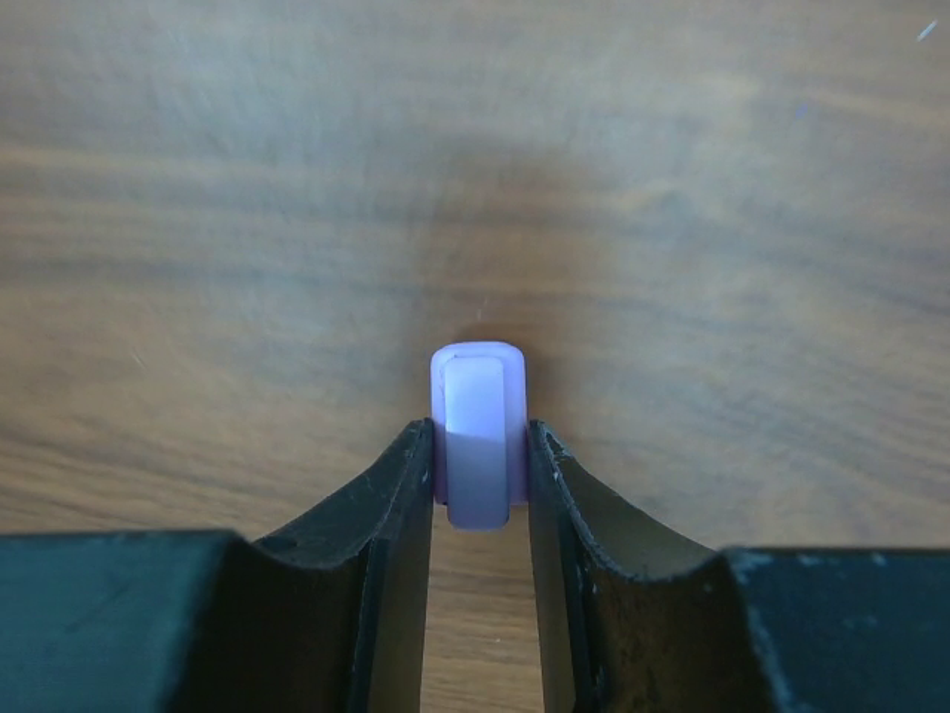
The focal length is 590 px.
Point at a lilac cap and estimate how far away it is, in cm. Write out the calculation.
Location: (478, 431)
Opposite edges: (479, 342), (479, 531)
Apparent size = 531 - 342 = 189 px
True size ≈ 4.6 cm
Depth = focal length · true size / apparent size = 590 · 4.6 / 189 = 14.4 cm
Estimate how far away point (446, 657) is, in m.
0.190
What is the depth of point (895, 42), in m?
0.132
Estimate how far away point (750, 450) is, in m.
0.163
